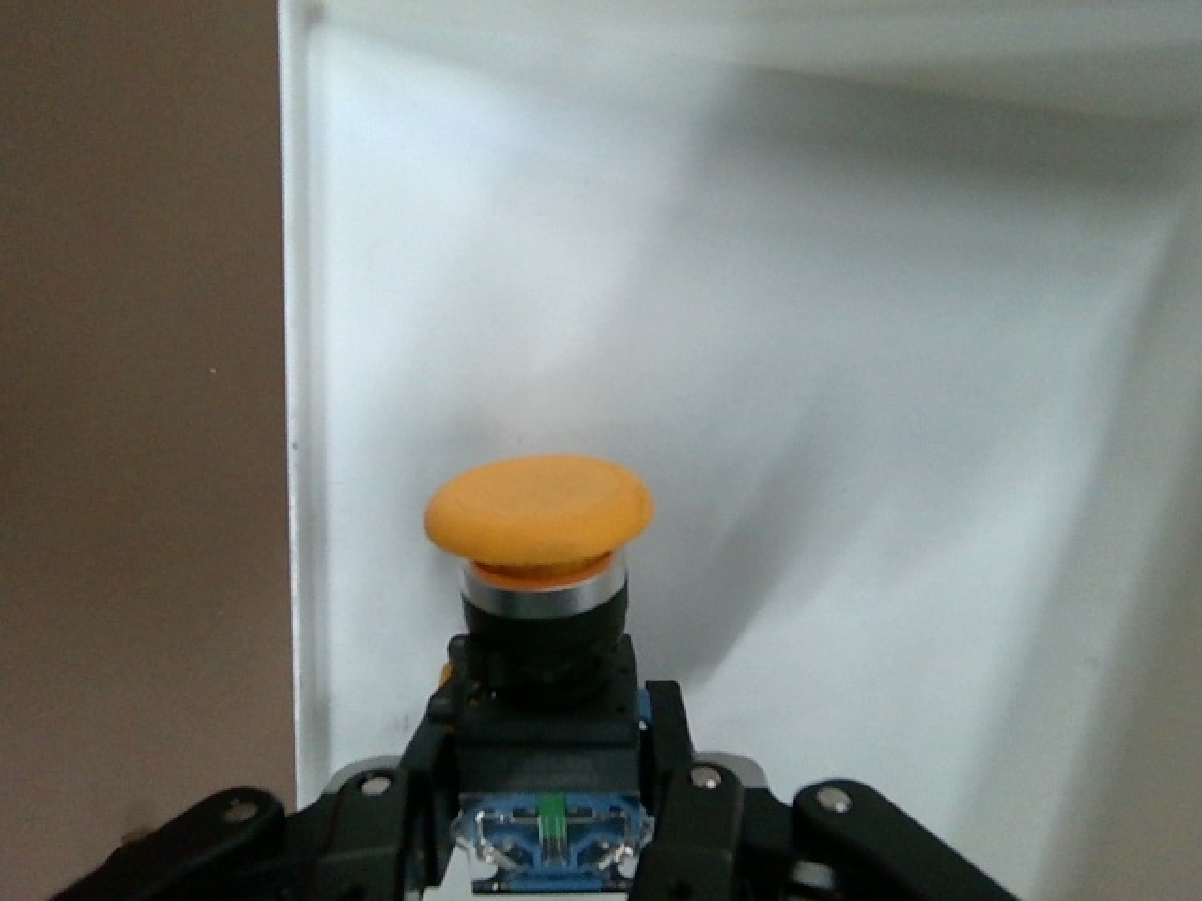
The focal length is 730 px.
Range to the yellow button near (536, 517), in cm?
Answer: 11.5
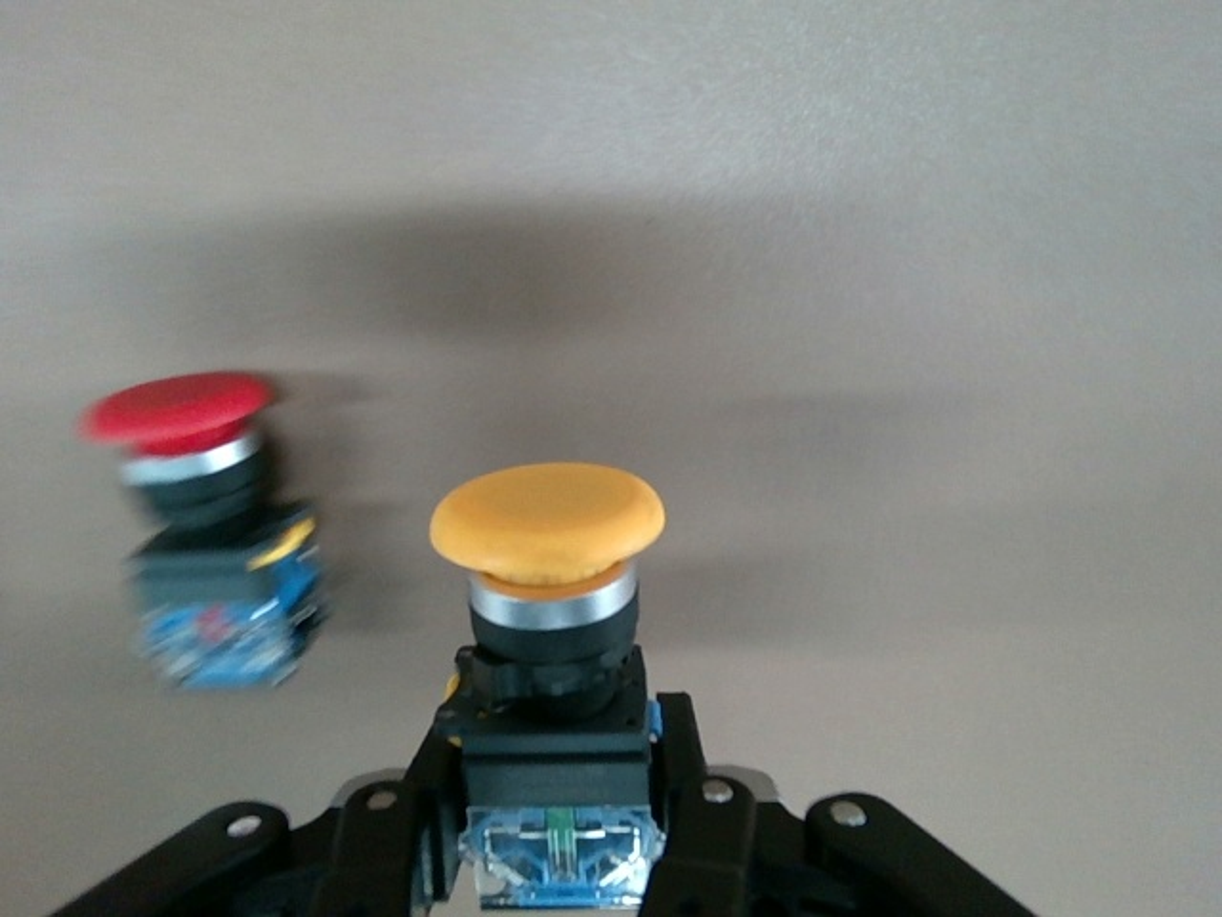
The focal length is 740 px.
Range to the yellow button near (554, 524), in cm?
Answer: 11.9
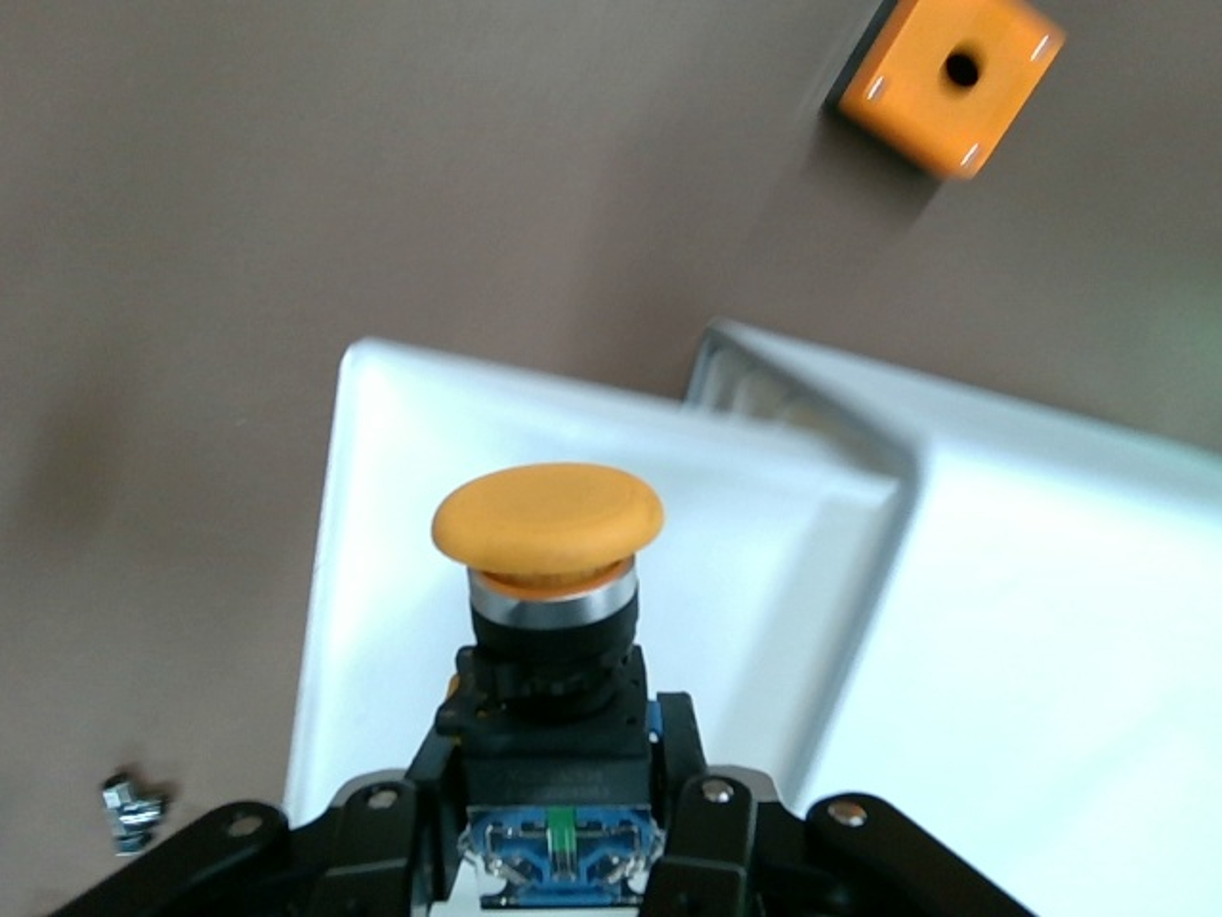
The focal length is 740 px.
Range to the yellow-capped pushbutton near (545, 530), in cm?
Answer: 11.8
